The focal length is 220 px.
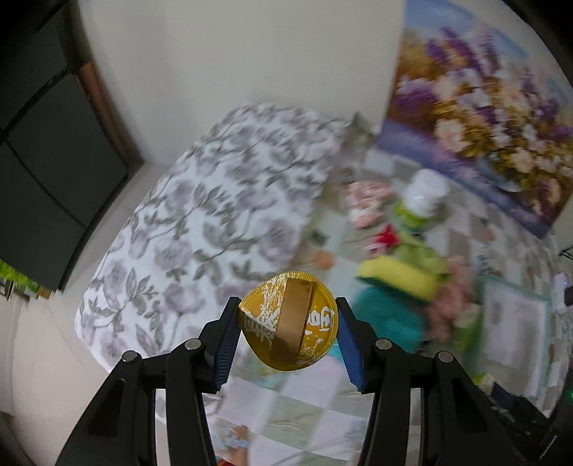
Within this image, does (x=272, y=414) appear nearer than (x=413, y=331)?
No

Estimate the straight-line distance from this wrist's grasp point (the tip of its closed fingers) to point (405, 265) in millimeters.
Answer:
127

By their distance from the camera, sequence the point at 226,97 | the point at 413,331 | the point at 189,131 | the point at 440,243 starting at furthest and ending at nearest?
the point at 189,131 → the point at 226,97 → the point at 440,243 → the point at 413,331

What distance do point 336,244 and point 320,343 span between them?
221 mm

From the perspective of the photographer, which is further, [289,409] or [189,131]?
[189,131]

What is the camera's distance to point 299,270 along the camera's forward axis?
0.282 metres

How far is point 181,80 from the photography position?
522 millimetres

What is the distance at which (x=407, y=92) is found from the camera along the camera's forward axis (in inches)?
11.62

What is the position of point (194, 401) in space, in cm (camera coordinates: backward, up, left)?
(-4.7, -4.4, 2.6)

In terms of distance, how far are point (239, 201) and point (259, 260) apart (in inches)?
4.35

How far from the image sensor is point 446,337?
202 mm

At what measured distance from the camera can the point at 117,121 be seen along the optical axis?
808 mm

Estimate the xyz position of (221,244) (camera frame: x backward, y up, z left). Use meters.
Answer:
(-0.315, 0.002, 0.095)

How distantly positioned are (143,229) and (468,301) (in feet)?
1.750

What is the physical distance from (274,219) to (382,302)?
20.3 centimetres

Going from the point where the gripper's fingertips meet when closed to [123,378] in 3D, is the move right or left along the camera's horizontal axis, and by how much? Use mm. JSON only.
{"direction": "left", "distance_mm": 55}

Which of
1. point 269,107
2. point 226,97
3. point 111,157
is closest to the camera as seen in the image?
point 269,107

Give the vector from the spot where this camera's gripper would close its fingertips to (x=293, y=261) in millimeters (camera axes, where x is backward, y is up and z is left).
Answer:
(-147, 15, -11)

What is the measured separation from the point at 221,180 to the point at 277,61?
352 millimetres

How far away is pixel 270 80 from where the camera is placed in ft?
1.499

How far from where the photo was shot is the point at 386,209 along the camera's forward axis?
33.5 centimetres

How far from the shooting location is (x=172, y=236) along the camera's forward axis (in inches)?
12.79

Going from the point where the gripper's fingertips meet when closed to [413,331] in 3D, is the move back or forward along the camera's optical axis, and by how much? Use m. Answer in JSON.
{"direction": "forward", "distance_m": 0.039}

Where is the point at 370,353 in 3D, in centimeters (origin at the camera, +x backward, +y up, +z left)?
(-7.0, -4.0, -3.1)

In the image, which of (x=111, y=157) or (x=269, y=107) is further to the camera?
(x=111, y=157)

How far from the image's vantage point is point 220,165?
0.394m

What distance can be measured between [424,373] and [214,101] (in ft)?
2.556
